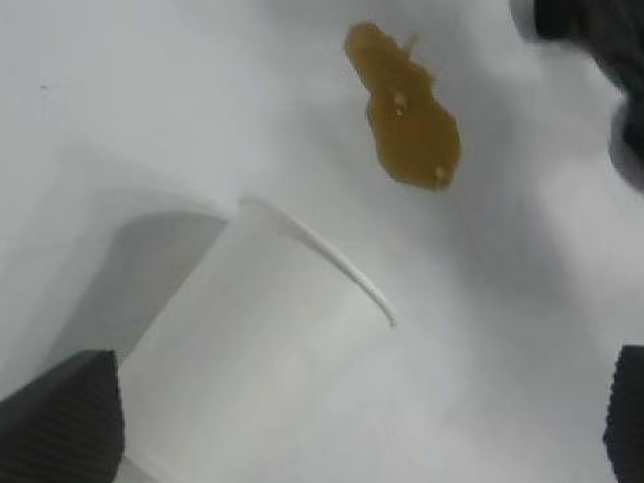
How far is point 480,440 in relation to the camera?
0.309m

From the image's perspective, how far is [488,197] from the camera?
323 millimetres

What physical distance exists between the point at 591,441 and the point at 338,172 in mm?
182

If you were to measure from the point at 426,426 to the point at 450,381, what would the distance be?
0.073 feet

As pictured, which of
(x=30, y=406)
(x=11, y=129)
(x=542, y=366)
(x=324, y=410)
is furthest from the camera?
(x=542, y=366)

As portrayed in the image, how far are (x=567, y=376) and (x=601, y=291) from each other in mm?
48

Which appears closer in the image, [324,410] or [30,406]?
[30,406]

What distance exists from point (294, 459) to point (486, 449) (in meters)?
0.092

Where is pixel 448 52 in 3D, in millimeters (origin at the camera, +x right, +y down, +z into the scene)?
(58, -87, 319)

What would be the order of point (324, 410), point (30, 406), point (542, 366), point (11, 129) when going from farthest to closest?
1. point (542, 366)
2. point (324, 410)
3. point (11, 129)
4. point (30, 406)

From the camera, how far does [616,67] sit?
0.344 metres

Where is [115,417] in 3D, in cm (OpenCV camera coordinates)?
(-3.5, 3.0, 12.4)

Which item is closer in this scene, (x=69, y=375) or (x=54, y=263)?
(x=69, y=375)

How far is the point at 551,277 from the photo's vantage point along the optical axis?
13.14 inches

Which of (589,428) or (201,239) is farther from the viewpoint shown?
(589,428)

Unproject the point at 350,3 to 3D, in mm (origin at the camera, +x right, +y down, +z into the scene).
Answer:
(12, -102, 300)

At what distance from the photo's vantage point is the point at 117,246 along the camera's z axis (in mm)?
252

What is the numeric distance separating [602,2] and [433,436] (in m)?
0.217

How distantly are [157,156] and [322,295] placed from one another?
0.095m

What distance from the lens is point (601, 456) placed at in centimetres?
33.6

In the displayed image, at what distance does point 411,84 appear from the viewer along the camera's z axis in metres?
0.307

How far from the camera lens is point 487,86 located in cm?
32.7

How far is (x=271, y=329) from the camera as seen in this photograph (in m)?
0.200
